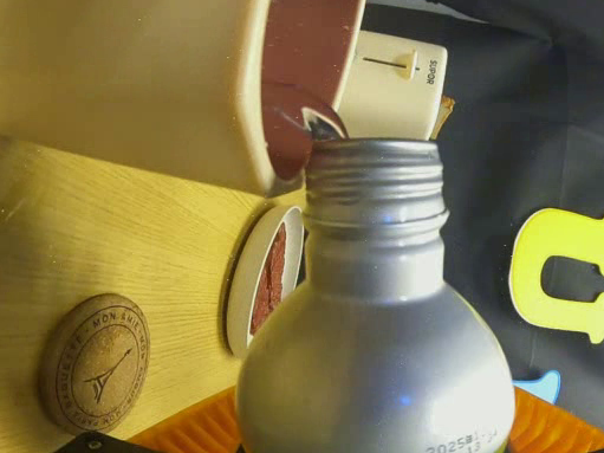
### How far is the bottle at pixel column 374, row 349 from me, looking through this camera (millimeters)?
70mm, roughly.

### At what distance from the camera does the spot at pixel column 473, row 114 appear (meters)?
0.715m.

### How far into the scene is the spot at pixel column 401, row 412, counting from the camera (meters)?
Approximately 0.064m.

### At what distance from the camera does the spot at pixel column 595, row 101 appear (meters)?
About 0.698m.

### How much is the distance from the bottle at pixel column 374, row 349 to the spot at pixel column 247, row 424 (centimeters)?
Approximately 4.0cm.

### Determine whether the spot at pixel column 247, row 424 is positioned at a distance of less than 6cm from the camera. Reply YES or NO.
NO.

